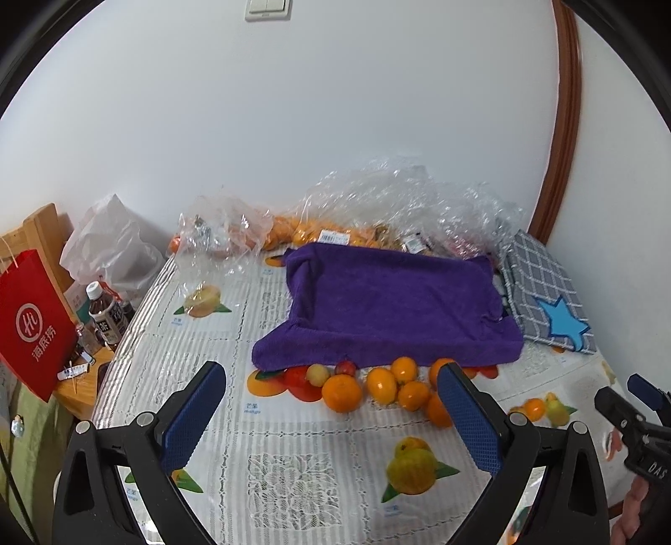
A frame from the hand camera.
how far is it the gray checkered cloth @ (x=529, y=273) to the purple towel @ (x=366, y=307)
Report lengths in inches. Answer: 15.3
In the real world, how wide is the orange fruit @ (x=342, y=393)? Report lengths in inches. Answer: 1.5
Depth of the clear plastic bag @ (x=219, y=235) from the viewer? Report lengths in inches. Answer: 15.2
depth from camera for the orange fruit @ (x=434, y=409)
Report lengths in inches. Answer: 9.0
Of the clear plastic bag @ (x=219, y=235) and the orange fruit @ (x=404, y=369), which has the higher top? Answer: clear plastic bag
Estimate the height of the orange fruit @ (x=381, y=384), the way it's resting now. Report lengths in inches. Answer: 1.0
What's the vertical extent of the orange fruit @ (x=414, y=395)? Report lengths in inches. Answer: 1.0
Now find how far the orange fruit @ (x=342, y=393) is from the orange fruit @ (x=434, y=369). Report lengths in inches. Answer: 4.4
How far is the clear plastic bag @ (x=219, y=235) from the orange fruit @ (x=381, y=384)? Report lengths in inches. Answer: 12.9
